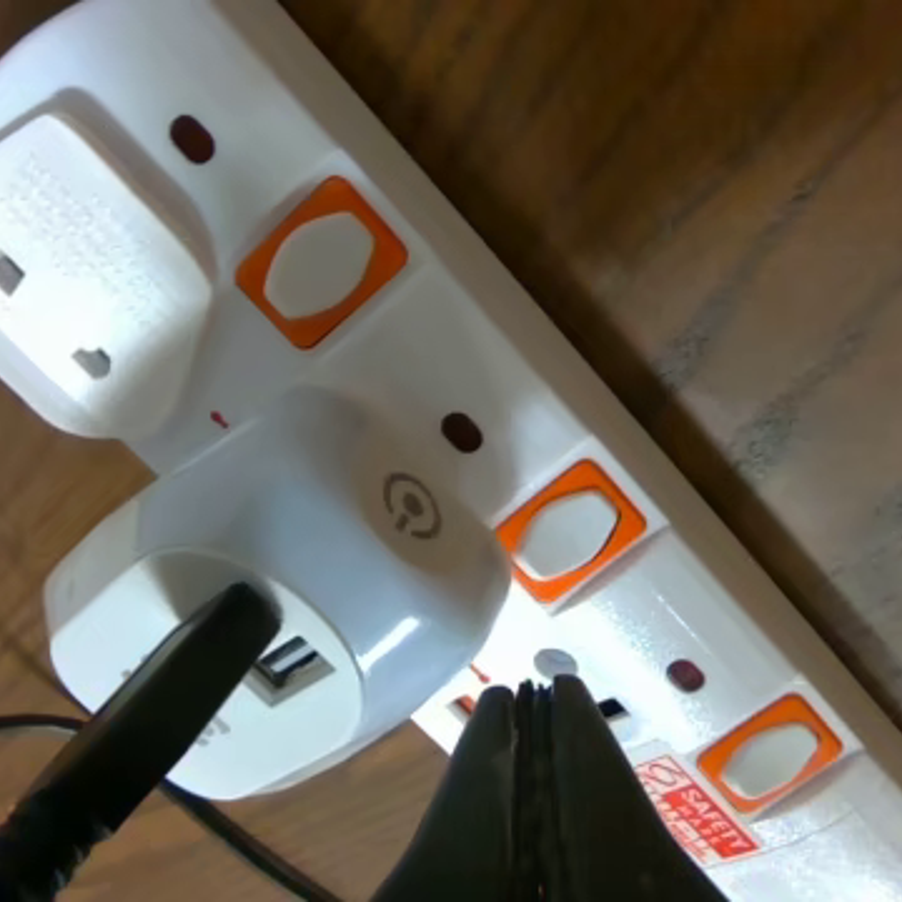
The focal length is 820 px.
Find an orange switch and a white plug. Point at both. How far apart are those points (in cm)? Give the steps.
Orange switch: pixel (329, 254), depth ≈ 11.5 cm
White plug: pixel (68, 274), depth ≈ 12.1 cm
Difference in the image plane ≈ 4.0 cm
Depth difference = 12.1 - 11.5 = 0.6 cm
Straight-line distance = √(difference in the image plane² + depth difference²) = √(4.0² + 0.6²) = 4.0 cm
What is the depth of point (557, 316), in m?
0.13
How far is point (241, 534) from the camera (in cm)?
9.8
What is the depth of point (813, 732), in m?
0.14
